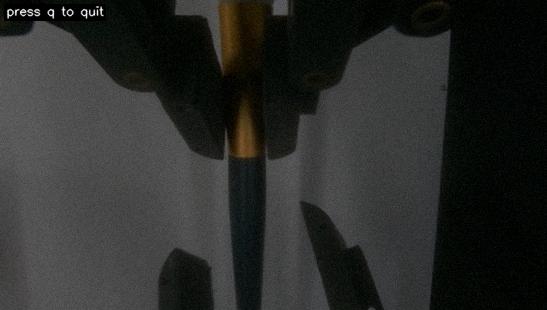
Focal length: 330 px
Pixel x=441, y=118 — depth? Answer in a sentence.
From where the picture was taken, pixel x=441, y=118 is about 6.8 inches away.

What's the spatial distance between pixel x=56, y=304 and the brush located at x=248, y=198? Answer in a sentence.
Between pixel x=56, y=304 and the brush located at x=248, y=198, the distance is 7.7 inches.

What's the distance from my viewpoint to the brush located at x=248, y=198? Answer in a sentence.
In this image, the depth of the brush located at x=248, y=198 is roughly 3.6 inches.

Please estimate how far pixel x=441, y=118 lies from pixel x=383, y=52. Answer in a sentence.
Between pixel x=441, y=118 and pixel x=383, y=52, the distance is 1.9 inches.

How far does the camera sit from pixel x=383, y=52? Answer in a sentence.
From where the picture was taken, pixel x=383, y=52 is about 6.8 inches away.

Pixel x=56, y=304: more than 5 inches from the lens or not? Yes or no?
Yes.

